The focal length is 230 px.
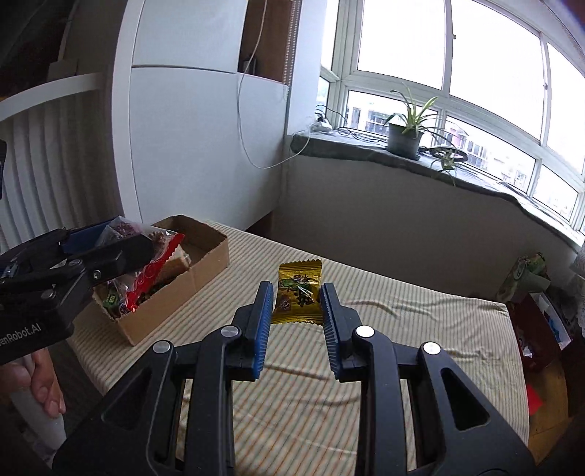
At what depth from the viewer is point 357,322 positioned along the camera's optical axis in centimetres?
7.7

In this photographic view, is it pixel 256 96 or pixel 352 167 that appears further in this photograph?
pixel 352 167

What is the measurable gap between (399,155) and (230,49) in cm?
64.6

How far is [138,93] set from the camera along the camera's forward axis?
0.268 metres

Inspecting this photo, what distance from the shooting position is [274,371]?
249 millimetres

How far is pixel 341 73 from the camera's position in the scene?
1189 millimetres

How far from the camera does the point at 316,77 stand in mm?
883

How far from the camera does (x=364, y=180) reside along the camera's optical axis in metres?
0.756

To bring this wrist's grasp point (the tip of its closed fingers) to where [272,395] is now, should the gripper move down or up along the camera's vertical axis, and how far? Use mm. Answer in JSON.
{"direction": "down", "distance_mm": 160}

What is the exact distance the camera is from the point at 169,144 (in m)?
0.386

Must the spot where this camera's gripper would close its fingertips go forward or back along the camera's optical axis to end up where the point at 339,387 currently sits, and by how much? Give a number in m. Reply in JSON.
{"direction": "forward", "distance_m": 0.103}

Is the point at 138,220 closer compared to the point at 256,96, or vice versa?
the point at 138,220

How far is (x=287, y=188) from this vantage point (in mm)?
907

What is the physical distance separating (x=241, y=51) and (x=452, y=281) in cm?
125.0

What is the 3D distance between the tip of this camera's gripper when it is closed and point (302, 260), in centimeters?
32.9

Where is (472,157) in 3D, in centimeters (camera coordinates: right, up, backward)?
(119.5, 49.3, -109.0)

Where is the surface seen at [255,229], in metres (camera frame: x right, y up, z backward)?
(-0.166, 0.011, -0.954)

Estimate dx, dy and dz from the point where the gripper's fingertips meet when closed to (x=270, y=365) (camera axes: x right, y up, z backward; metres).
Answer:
(-0.032, -0.137, -0.125)

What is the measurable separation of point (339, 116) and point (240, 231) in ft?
3.890

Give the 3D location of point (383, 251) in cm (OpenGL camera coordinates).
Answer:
(34.8, -7.8, -82.9)

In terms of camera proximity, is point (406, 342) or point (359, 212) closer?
point (406, 342)

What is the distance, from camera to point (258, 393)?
0.713 feet

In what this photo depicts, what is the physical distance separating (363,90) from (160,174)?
1.364 meters

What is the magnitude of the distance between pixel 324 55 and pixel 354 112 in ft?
1.458

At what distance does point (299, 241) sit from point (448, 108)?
1.269 m

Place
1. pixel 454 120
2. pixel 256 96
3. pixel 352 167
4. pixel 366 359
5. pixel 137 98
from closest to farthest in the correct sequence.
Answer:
pixel 366 359
pixel 137 98
pixel 256 96
pixel 352 167
pixel 454 120

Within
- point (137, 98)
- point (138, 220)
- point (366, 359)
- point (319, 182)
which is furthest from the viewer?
point (319, 182)
